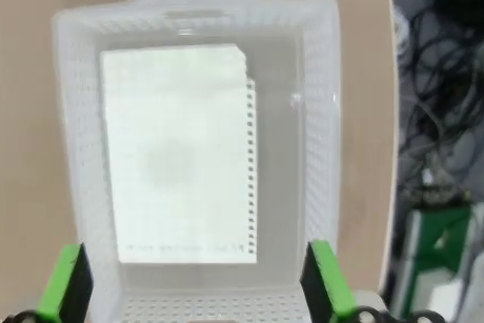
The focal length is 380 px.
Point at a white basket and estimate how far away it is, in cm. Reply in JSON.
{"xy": [75, 146], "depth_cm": 28.8}
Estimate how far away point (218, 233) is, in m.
0.371
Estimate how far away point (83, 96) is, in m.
0.306
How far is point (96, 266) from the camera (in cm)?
31.9
